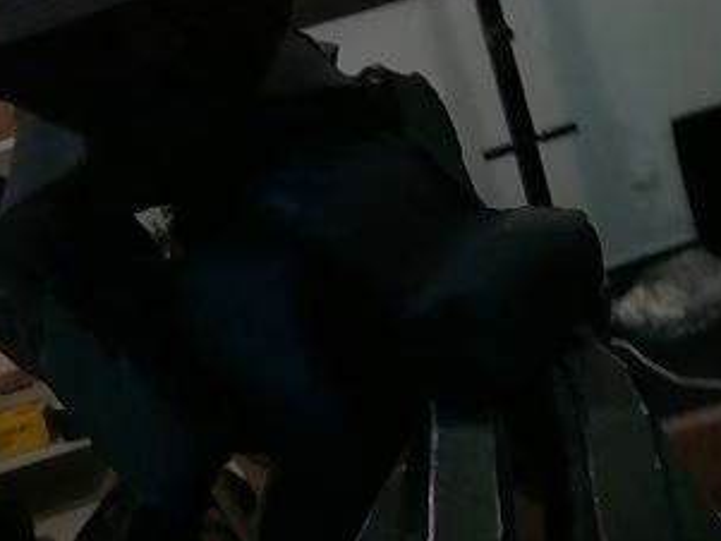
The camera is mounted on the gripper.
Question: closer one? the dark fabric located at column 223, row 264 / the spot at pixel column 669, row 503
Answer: The spot at pixel column 669, row 503.

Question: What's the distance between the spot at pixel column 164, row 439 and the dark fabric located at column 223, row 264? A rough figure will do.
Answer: 2 cm.

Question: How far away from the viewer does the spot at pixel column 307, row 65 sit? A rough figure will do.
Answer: 13 cm.

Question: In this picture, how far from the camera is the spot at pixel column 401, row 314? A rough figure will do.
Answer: 11 cm.

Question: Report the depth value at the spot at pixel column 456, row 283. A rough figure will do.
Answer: 10 cm.

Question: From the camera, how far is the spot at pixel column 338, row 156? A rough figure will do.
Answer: 12 cm.

